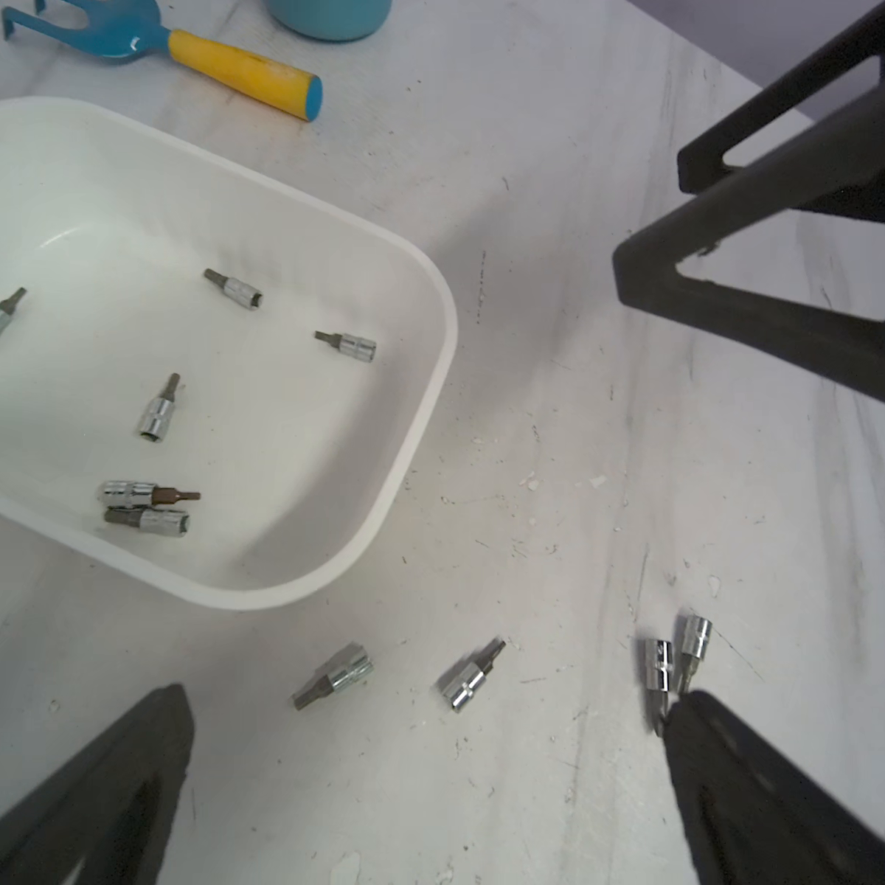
If the yellow handle near (287, 87) were pushed directly toward the centre of the photo, which way would it move in the image, right or left?
Right
If this photo were rotated 360 degrees, which side would the plain white plastic storage box near (51, 198) be on, right or left?
Left
